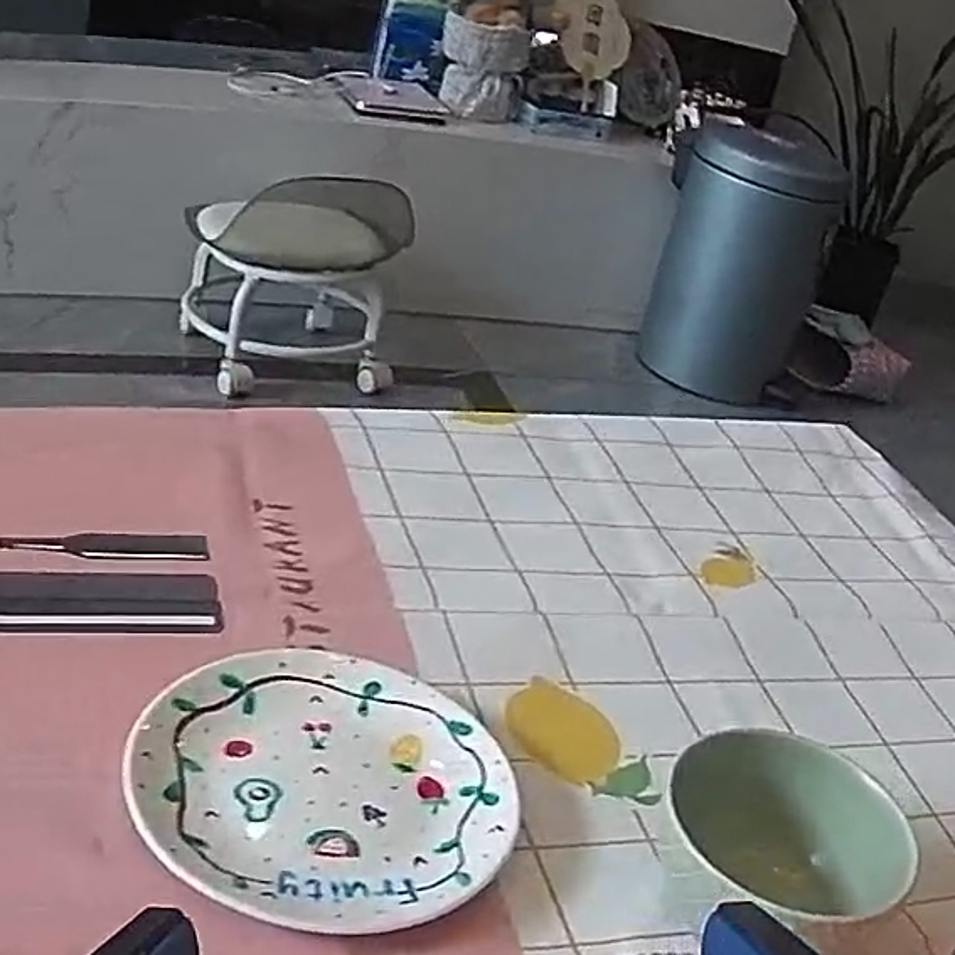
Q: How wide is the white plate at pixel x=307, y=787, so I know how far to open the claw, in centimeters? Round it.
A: 15 cm
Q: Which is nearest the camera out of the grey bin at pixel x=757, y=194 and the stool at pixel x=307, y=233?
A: the stool
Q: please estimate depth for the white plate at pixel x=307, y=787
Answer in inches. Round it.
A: 19 in
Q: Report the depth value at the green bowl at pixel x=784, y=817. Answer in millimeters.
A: 480 mm
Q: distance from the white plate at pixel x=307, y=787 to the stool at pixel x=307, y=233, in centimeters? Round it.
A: 120 cm
